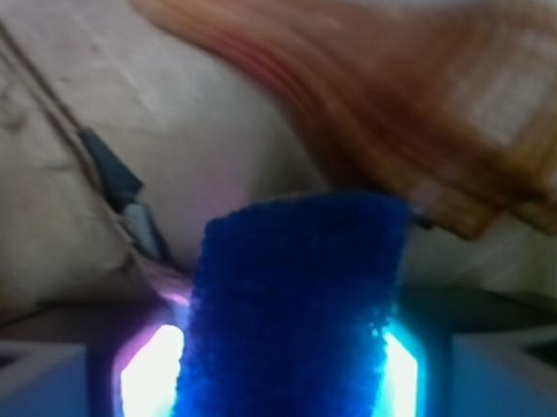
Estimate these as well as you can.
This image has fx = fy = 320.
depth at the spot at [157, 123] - 6.0 cm
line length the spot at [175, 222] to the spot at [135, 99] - 2.6 cm
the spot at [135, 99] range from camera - 5.8 cm
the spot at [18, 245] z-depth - 6.3 cm
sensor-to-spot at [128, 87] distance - 5.8 cm
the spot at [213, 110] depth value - 6.1 cm
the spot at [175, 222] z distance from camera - 6.5 cm
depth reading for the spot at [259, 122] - 6.3 cm
